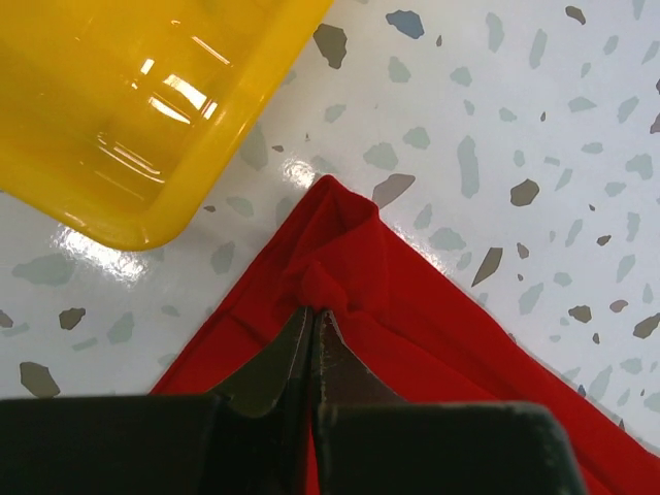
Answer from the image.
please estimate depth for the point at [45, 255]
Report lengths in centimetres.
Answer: Somewhere near 17.2 centimetres.
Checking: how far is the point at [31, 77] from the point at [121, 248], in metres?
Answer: I get 0.092 metres.
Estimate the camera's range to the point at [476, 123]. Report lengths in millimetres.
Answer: I'd say 208 millimetres.
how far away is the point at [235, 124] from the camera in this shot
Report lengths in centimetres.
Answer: That's 12.1 centimetres.
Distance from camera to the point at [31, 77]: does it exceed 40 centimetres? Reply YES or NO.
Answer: NO.
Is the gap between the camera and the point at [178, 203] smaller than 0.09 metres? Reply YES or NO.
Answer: NO.
